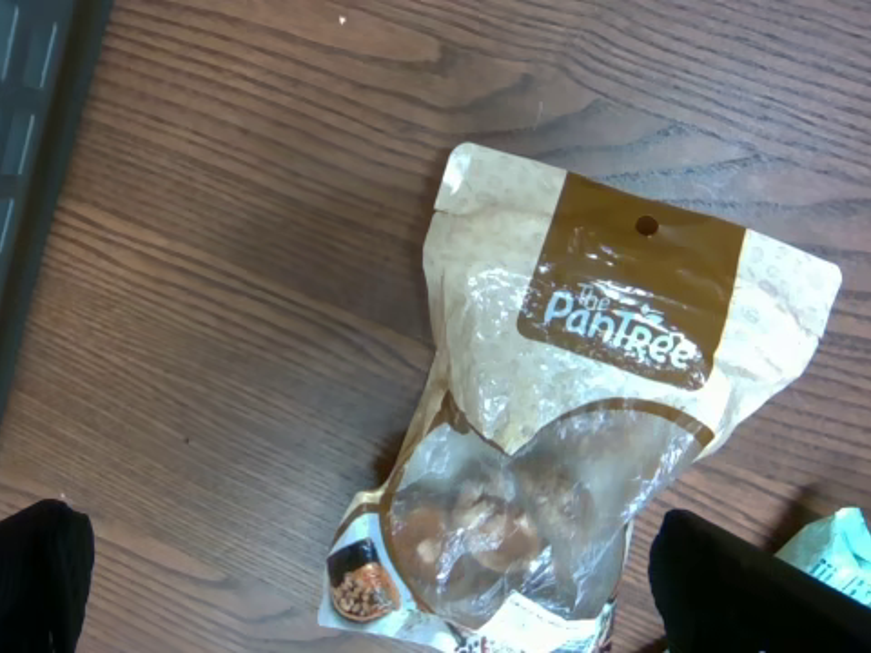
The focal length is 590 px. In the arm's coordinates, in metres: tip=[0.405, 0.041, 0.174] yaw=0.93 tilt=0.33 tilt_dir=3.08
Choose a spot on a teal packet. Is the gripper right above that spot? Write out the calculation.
Teal packet: pixel (831, 552)
Spot straight below the gripper: (433, 345)
Gap right in the picture ≈ 0.157 m
Gap up in the picture ≈ -0.073 m
Picture right, in the arm's axes = (cos(yaw), sin(yaw)) = (cos(0.93), sin(0.93)) = (0.598, 0.802)
Picture up, in the arm's axes = (-sin(yaw), cos(yaw)) = (-0.802, 0.598)
Move = gap right × picture right + gap up × picture up = 0.157 × (0.598, 0.802) + (-0.073) × (-0.802, 0.598) = (0.152, 0.082) m
Goal = tip + move = (0.405, 0.041) + (0.152, 0.082) = (0.557, 0.123) m
Distance to move = √(0.152² + 0.082²) = 0.173 m
Lined up (within 0.02 m)? 0.173 ≥ 0.02, so no
